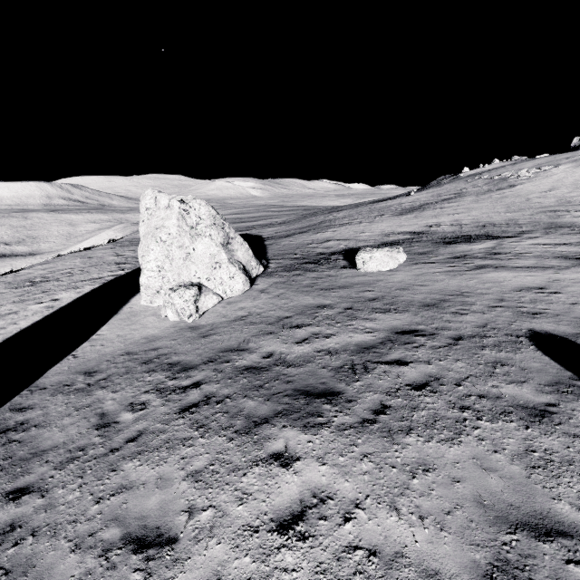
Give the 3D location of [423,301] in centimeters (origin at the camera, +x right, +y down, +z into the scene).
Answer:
(539, 46, 1170)

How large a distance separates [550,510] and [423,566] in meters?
2.12

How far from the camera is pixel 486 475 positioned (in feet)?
15.6

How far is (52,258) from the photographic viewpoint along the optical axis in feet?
138

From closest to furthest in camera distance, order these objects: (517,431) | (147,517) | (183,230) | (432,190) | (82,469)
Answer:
(147,517)
(517,431)
(82,469)
(183,230)
(432,190)

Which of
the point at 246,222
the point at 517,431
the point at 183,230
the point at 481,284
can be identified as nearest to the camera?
the point at 517,431

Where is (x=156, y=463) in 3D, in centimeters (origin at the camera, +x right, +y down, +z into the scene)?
(-283, 367, 613)

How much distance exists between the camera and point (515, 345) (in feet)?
26.7

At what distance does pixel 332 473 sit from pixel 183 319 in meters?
10.7

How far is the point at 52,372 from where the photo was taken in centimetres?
1155

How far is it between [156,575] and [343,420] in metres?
3.90

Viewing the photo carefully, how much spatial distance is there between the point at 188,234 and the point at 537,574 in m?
14.9

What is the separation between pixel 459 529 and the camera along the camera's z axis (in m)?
4.07

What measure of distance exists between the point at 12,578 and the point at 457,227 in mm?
29370

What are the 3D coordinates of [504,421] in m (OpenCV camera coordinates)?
(4.23, 2.60, 5.72)

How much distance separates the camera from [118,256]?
35.5 metres

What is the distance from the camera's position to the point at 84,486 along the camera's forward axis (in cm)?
607

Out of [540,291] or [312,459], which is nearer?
[312,459]

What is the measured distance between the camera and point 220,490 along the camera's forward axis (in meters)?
5.18

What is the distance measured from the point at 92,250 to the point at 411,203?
47.8 metres

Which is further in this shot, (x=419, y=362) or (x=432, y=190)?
(x=432, y=190)

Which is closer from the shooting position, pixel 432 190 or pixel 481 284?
pixel 481 284

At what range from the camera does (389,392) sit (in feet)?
22.3
